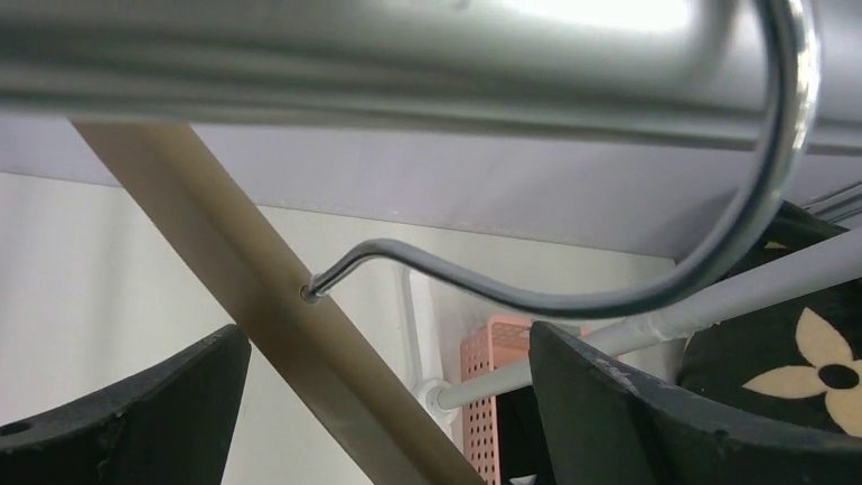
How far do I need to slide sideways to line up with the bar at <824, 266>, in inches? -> right 8
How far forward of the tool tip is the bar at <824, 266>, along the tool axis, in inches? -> 2
